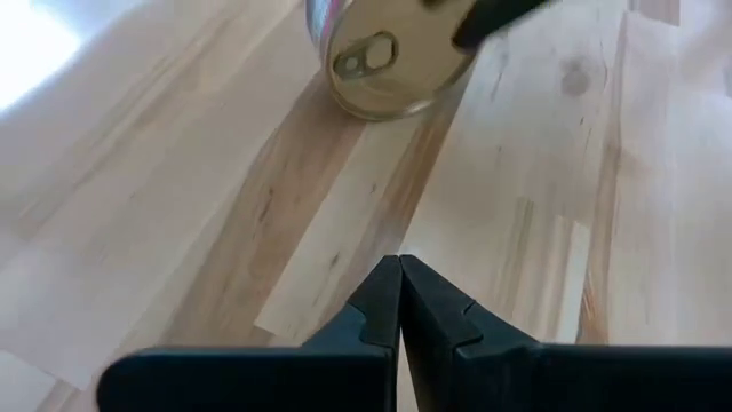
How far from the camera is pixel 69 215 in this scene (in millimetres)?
174

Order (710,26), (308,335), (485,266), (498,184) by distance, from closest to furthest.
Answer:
1. (308,335)
2. (485,266)
3. (498,184)
4. (710,26)

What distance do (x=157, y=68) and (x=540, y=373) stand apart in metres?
0.256

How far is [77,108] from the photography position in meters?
0.203

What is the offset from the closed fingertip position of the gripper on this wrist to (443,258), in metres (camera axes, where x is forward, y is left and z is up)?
(0.070, -0.026, -0.005)

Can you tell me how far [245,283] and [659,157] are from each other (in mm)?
245

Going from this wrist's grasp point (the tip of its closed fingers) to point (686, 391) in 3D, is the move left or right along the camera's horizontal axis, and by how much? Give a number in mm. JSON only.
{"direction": "right", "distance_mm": 21}

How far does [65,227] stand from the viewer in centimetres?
17.1

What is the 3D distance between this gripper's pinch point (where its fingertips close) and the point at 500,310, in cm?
8.3

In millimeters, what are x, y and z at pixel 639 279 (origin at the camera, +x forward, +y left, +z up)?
(182, -135, -35)

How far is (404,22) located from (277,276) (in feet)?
0.430

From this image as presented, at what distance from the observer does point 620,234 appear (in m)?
0.194

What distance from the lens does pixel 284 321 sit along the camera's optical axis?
0.524ft

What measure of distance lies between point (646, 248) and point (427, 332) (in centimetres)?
17.8

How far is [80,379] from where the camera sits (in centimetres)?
14.4

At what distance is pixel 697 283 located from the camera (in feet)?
0.603

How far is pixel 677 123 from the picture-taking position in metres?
0.235

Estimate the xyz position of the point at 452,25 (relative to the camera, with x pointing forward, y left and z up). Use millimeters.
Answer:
(178, -41, 88)

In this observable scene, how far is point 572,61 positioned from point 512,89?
0.058 m

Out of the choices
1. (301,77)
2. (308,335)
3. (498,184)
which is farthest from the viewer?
(301,77)

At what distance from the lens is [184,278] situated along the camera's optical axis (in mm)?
165

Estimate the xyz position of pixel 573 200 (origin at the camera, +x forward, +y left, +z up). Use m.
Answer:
(0.201, -0.112, 0.004)

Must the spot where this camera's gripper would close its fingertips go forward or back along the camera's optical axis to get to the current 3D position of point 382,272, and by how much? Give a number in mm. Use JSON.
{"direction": "back", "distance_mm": 19}

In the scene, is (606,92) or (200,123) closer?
(200,123)

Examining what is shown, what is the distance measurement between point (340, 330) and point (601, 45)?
0.302m

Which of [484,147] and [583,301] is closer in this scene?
[583,301]

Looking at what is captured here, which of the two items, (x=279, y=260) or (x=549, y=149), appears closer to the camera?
(x=279, y=260)
